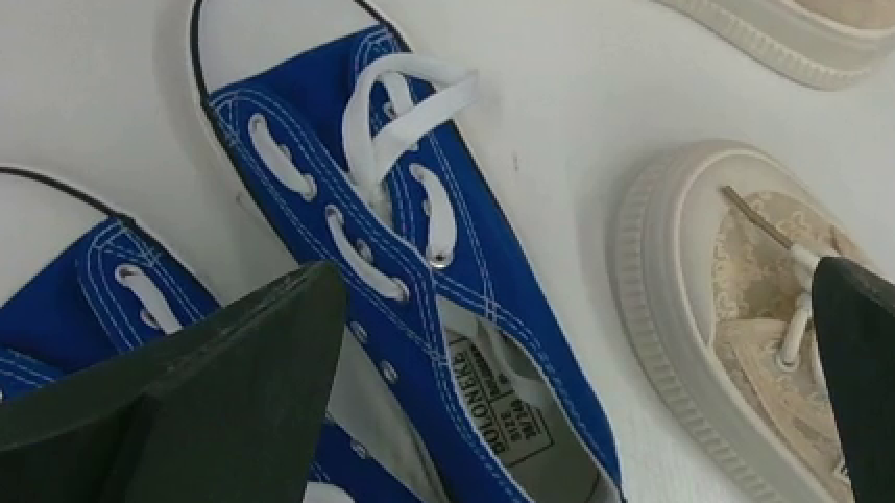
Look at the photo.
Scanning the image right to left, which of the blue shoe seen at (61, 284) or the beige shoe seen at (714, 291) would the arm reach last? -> The blue shoe
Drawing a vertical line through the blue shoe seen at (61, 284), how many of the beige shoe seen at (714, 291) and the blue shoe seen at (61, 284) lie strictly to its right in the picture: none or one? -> One
